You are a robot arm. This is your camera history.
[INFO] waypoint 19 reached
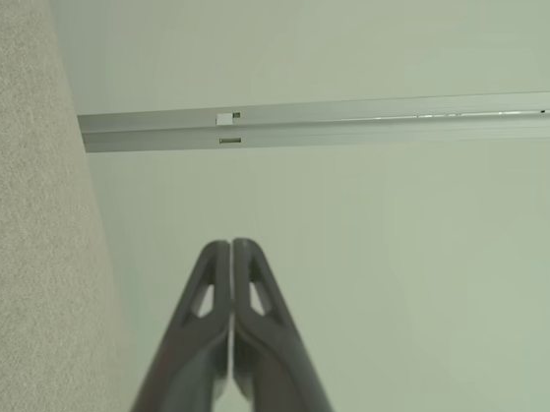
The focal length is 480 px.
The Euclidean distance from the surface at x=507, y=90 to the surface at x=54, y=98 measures 62.0 centimeters.
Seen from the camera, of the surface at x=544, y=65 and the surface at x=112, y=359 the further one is the surface at x=544, y=65.
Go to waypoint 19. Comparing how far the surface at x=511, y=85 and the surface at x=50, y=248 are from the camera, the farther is the surface at x=511, y=85.
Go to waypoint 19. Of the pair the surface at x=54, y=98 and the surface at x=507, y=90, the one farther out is the surface at x=507, y=90.
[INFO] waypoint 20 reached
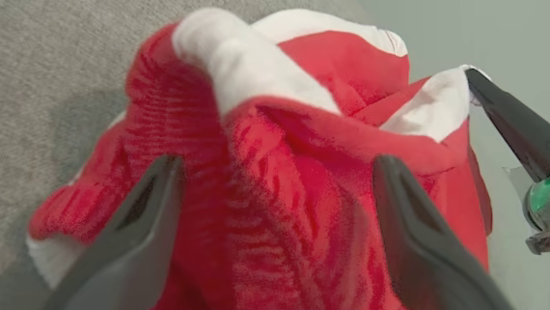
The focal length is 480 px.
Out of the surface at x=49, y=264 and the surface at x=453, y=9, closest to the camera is the surface at x=49, y=264.
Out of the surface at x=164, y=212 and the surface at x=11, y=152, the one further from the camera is the surface at x=11, y=152.
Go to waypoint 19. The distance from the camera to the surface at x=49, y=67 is 33.1 centimeters.
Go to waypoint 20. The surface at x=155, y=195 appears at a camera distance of 8.9 centimeters.
